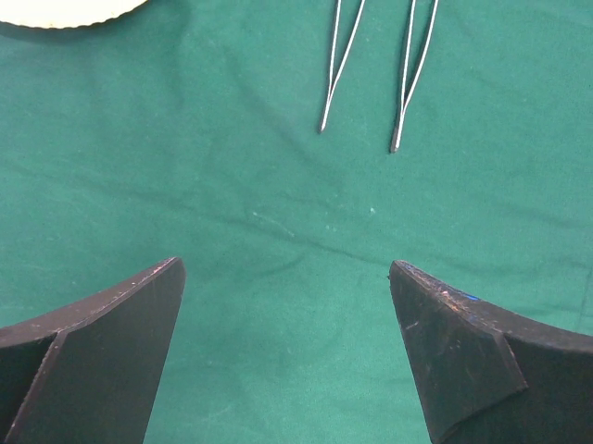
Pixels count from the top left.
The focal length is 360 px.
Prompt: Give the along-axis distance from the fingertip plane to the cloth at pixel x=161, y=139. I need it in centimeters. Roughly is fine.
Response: 11 cm

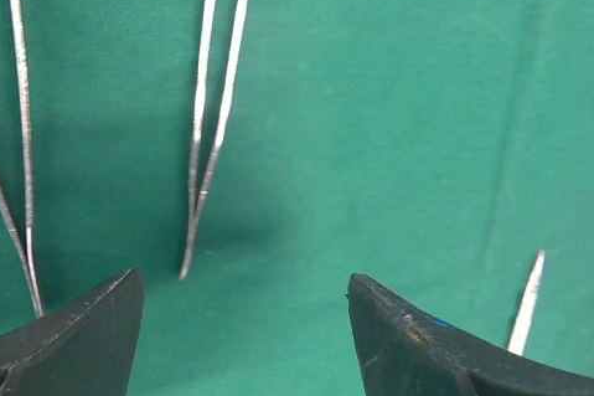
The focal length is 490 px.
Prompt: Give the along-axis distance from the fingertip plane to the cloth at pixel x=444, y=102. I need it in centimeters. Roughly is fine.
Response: 6 cm

